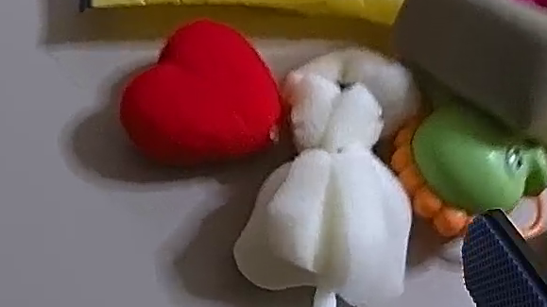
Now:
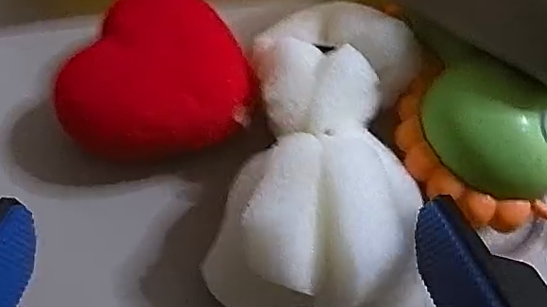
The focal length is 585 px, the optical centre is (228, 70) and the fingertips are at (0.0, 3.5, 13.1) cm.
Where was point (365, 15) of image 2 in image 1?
[376, 61]
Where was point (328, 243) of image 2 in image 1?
[331, 236]
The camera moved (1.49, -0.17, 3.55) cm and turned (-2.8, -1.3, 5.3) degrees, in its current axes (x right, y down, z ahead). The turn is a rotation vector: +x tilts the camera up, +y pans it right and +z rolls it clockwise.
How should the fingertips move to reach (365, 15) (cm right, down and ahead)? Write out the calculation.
In image 1: (376, 61)
Lens distortion: small
Without the rotation = (376, 61) rotated by (2.8, 1.3, -5.3) degrees = (388, 18)
Shift in x = 388 − 365 = 23 px
Pixels from centre = 388 − 228 = 160 px
Depth = (focal length × move right − pixels from centre × move ahead) / shift = (585 × 1.49 − 160 × 3.55) / 23 = (871.65 − 568) / 23 = 303.65 / 23 = 13.2 cm
Right of the camera = (x − centre x) × depth / focal length = (365 − 228) × 13.2 / 585 = 3.1 cm
Down from the camera = (y − centre y) × depth / focal length = (15 − 70) × 13.2 / 585 = -1.2 cm
Offset = (right, down, depth) − fingertips = (3.1, -1.2, 13.2) − (0.0, 3.5, 13.1) = (3.1, -4.7, 0.1) cm
Between the fingers? no
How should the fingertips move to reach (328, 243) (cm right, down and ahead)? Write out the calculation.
In image 1: (331, 236)
Lens distortion: small
Without the rotation = (331, 236) rotated by (2.8, 1.3, -5.3) degrees = (357, 196)
Shift in y = 196 − 243 = -47 px
Pixels from centre = 196 − 70 = 126 px
Depth = (focal length × move down − pixels from centre × move ahead) / shift = (585 × (-0.17) − 126 × 3.55) / (-47) = (-99.45 − 447.3) / (-47) = -546.75 / (-47) = 11.6 cm
Right of the camera ≈ 2.1 cm
Down from the camera ≈ 3.6 cm
Offset = (right, down, depth) − fingertips = (2.1, 3.6, 11.6) − (0.0, 3.5, 13.1) = (2.1, 0.1, -1.5) cm
Between the fingers? maybe
